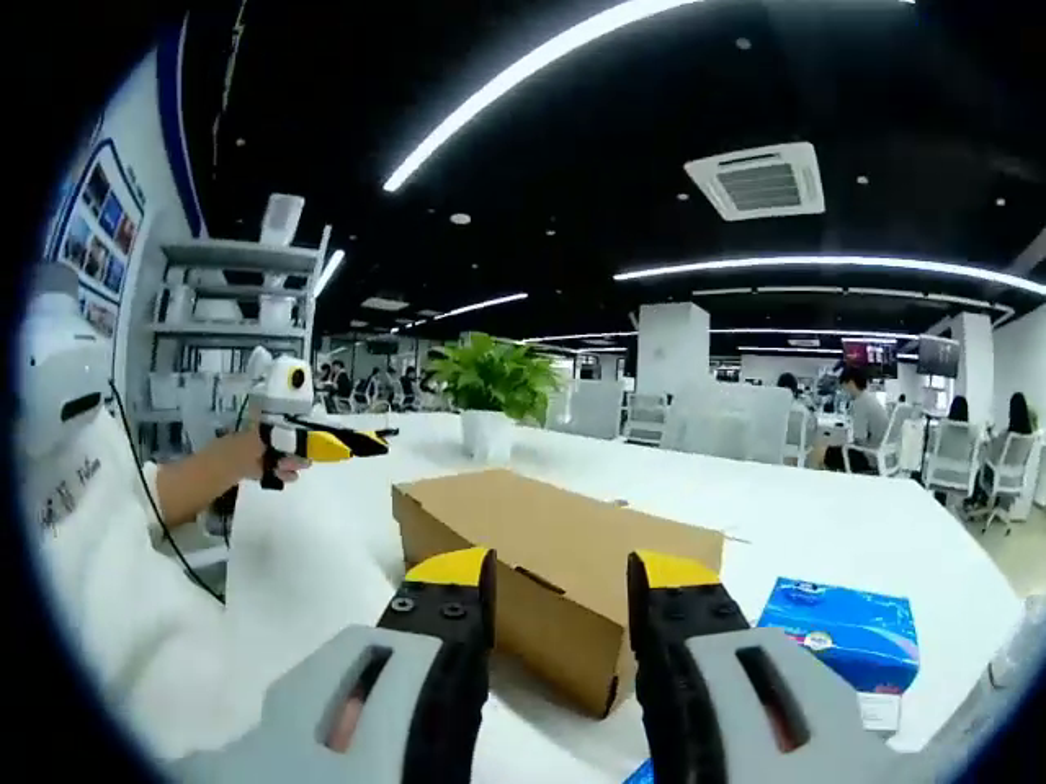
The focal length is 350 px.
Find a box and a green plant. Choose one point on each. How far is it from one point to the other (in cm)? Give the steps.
Box: pixel (564, 543), depth ~ 24.4 cm
Green plant: pixel (487, 374), depth ~ 86.9 cm
Gap across the image ~ 24.1 cm
Depth gap = 86.9 - 24.4 = 62.5 cm
Total distance = sqrt(gap across the image**2 + depth gap**2) = sqrt(24.1**2 + 62.5**2) = 67.0 cm
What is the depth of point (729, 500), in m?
0.59
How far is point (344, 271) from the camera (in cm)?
408.8
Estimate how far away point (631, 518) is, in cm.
29.3
